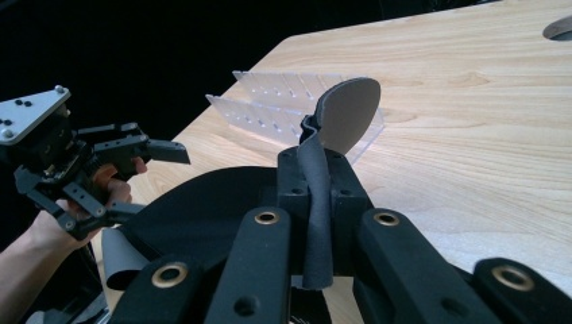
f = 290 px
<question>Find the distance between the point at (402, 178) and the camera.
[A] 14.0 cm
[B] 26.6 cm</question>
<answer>[B]</answer>
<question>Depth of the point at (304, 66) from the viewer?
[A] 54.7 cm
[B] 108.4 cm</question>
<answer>[A]</answer>
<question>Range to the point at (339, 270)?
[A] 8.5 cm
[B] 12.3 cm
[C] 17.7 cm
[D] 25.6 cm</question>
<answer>[A]</answer>
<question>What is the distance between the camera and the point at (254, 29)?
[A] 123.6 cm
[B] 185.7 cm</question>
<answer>[A]</answer>
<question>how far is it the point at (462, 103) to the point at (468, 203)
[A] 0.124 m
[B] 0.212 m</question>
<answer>[A]</answer>
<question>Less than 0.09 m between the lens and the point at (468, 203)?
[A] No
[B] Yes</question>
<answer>[A]</answer>
